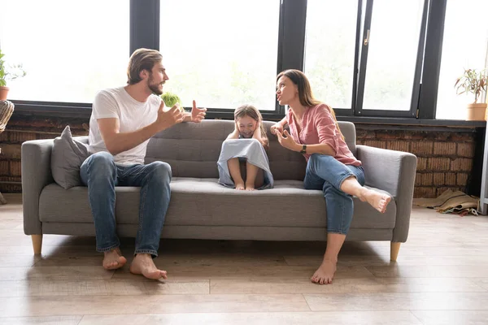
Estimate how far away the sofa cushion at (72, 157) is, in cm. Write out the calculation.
Edges: (69, 126), (58, 185)
Physical size ≈ 32.7 cm
Size in the image = √((69 − 58)² + (185 − 126)²) = 60 px
Focal length ≈ 380 px
Depth = focal length × physical size ÷ size in the image = 380 × 32.7 ÷ 60 = 207.1 cm
